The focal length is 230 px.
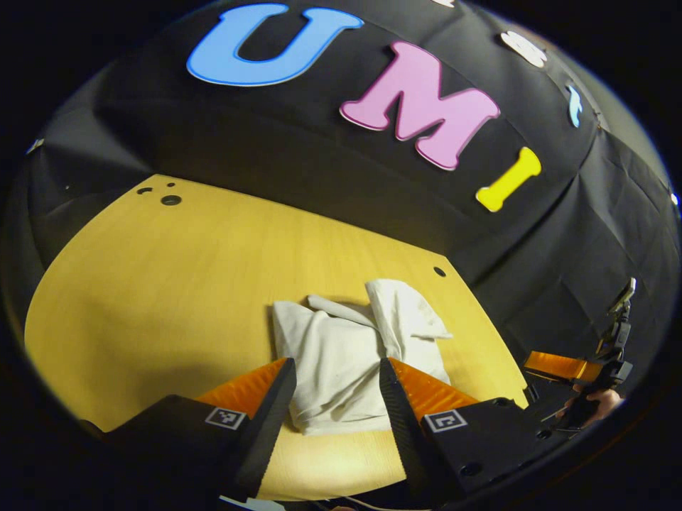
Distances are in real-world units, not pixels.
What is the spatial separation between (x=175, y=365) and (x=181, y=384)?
0.03 m

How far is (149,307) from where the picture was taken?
0.21 m

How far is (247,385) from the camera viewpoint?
9.0cm

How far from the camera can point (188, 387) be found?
16.7 centimetres

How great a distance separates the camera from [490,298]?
76.9cm

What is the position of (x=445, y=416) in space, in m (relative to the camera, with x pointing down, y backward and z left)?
(0.070, -0.059, -0.040)

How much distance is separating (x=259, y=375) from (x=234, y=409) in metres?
0.04

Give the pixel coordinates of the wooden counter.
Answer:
(171,284)

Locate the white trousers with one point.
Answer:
[349, 355]

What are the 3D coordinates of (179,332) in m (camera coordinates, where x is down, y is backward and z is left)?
(0.106, -0.211, 0.198)

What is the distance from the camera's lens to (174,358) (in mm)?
184

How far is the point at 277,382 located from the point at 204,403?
45mm

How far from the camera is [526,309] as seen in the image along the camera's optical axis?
74.2 centimetres

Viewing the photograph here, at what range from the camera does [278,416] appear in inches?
3.17

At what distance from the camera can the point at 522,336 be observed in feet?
2.38

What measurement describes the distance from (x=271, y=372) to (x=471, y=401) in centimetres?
10.7
